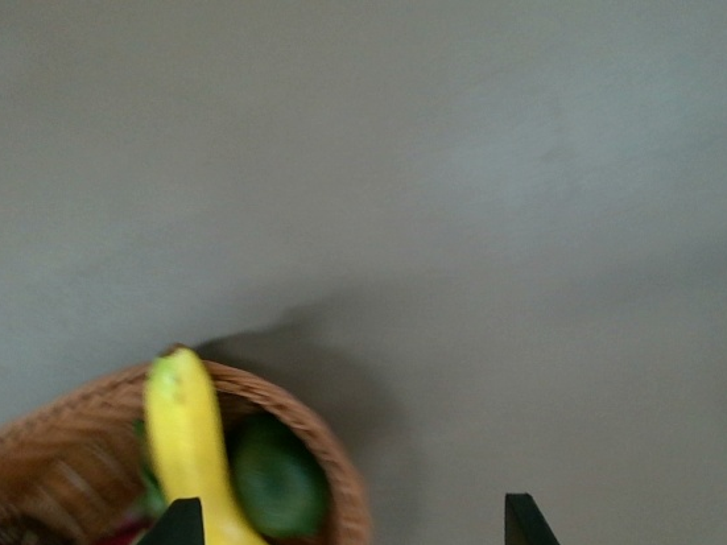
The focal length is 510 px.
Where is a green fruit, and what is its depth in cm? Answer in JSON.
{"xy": [281, 487], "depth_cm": 34.8}
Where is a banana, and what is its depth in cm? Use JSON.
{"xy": [181, 401], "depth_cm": 30.6}
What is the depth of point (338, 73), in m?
0.366
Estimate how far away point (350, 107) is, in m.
0.370
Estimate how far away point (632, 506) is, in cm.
41.0
